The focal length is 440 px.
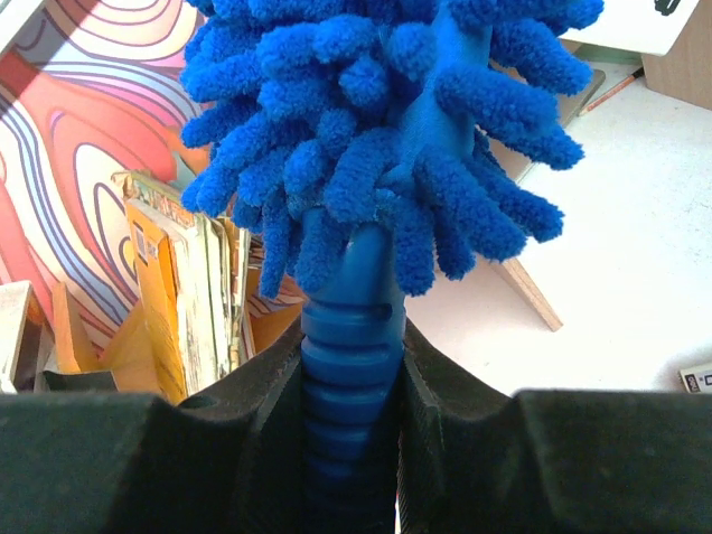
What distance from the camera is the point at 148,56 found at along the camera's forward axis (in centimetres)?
47.5

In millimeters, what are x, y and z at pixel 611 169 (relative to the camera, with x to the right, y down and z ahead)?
(266, -101, 453)

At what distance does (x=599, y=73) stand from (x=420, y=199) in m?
0.550

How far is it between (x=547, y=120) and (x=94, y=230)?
1.811 ft

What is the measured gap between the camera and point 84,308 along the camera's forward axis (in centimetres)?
53.1

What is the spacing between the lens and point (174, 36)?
1.577 feet

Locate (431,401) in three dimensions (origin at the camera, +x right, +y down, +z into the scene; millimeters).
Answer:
(13, 23, 75)

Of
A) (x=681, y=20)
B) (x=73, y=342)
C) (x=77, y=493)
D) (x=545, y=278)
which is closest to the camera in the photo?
(x=77, y=493)

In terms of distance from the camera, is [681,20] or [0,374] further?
[0,374]

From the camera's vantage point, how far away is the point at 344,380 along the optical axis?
9.8 centimetres

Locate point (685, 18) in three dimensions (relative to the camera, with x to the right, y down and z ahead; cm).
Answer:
(13.3, -10.0, 17.6)

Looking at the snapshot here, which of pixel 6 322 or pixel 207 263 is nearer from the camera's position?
pixel 207 263

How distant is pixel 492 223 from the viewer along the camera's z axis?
0.253 feet

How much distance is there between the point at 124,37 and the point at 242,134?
480mm

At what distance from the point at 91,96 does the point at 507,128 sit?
516 mm

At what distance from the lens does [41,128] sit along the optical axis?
44.9cm

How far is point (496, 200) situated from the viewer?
91 millimetres

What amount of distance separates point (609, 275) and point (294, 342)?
0.384 meters

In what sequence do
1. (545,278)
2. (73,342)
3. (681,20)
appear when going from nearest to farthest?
(681,20)
(73,342)
(545,278)

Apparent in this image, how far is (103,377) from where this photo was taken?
1.088 feet

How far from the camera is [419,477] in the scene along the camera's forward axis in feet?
0.267

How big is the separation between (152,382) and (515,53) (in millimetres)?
519
